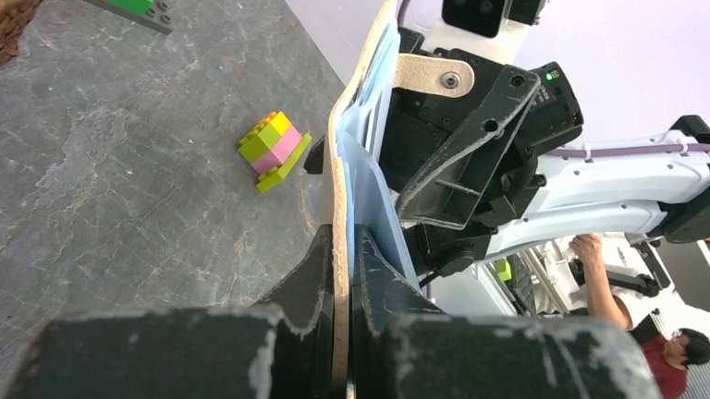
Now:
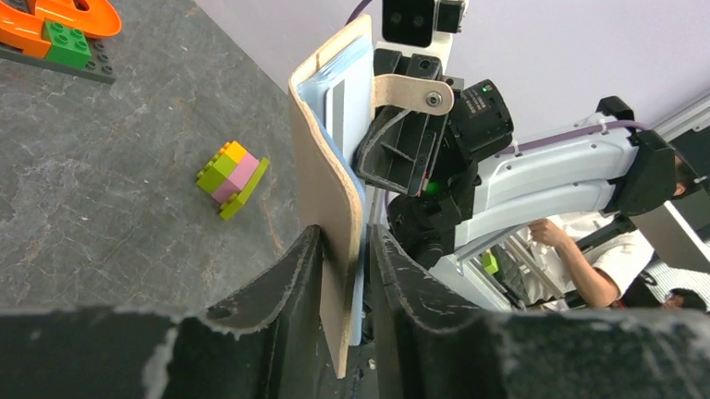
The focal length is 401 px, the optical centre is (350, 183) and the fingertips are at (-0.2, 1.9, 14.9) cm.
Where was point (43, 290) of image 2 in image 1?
[85, 240]
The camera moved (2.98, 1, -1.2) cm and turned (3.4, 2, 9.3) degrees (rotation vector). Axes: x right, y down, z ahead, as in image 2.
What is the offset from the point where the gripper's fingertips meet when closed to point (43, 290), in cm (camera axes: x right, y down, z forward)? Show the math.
Same point in image 1: (85, 240)
Lens distortion: small
Corrected for the turn = (85, 240) rotated by (-3.4, -2, -9.3) degrees = (76, 311)
Disparity in x = 76 - 43 = 33 px
Pixels from centre = 76 - 350 = -274 px
Depth = (focal length · move right - pixels from centre · move ahead) / disparity = (401 · 2.98 - (-274) · (-1.2)) / 33 = (1194.98 - 328.8) / 33 = 866.18 / 33 = 26.2 cm
Right of the camera ≈ -20.3 cm
Down from the camera ≈ 7.1 cm
Offset = (right, down, depth) - fingertips = (-20.3, 7.1, 26.2) - (-0.2, 1.9, 14.9) = (-20.1, 5.2, 11.3) cm
Between the fingers? no
